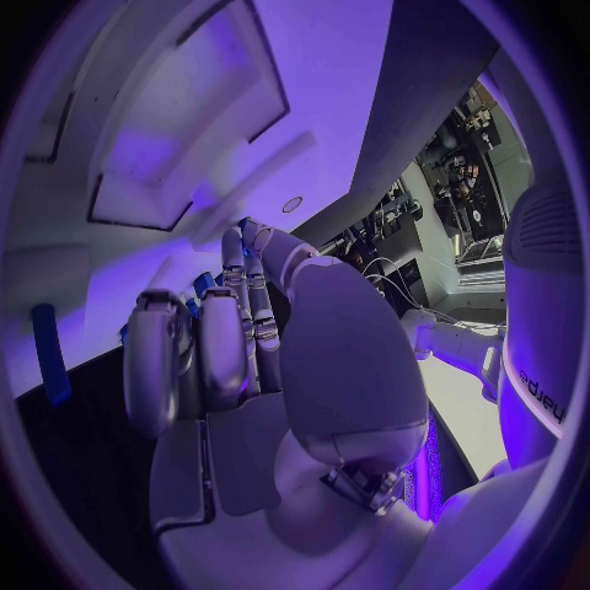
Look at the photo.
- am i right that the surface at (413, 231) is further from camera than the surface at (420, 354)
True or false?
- true
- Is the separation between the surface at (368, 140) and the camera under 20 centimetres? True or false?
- true
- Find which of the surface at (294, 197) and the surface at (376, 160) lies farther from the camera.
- the surface at (376, 160)
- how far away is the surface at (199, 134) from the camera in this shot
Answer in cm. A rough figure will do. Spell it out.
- four centimetres
